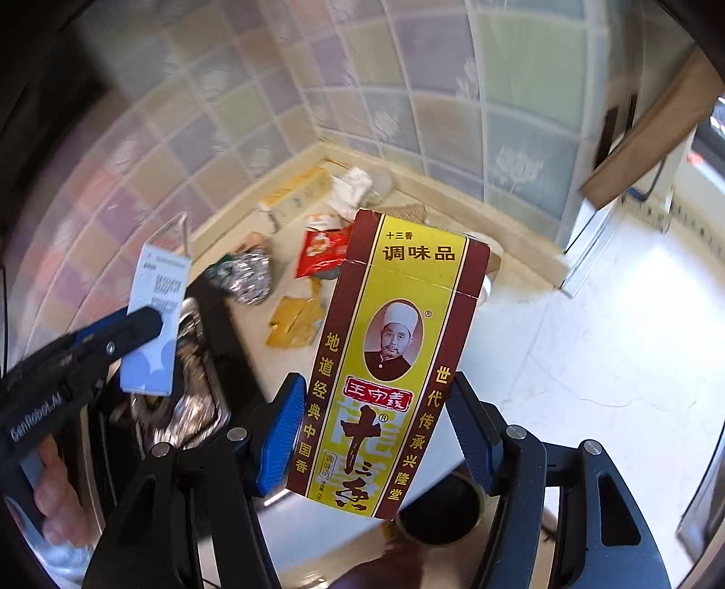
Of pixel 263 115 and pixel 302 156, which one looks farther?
pixel 302 156

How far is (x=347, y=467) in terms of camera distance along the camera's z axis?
0.390 feet

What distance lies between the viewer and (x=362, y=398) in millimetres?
120

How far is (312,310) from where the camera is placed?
382 mm

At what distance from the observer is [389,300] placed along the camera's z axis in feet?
0.40

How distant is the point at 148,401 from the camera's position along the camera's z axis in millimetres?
359

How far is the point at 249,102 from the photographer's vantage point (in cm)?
41.3

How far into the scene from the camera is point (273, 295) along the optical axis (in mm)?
438

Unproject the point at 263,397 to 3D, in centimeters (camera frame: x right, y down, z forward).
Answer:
(-14.9, 11.6, 34.9)

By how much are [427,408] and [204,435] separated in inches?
14.79

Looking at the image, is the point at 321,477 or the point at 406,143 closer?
the point at 321,477

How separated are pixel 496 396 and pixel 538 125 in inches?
11.48

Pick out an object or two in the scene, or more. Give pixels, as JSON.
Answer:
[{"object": "dark round container", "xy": [440, 512]}]

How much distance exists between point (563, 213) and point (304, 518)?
466 millimetres

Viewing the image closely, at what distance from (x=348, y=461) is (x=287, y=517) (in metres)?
0.26

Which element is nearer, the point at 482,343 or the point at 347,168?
the point at 482,343

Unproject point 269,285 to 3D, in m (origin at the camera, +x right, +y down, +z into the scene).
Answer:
(-0.174, -0.045, 0.450)

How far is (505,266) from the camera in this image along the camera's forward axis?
13.98 inches
